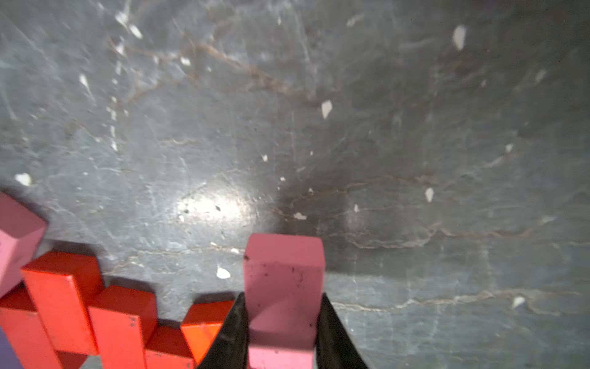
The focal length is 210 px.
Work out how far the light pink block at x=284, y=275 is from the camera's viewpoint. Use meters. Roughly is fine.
0.08
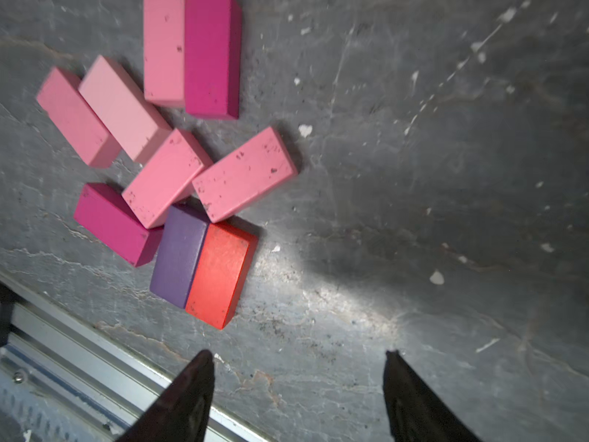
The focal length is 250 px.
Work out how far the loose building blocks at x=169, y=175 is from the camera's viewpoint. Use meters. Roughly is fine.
0.16
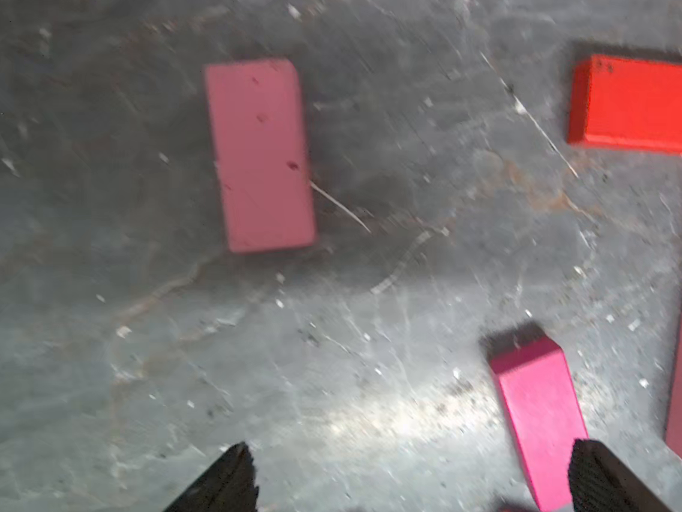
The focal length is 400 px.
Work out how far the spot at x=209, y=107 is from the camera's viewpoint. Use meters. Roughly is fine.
0.16
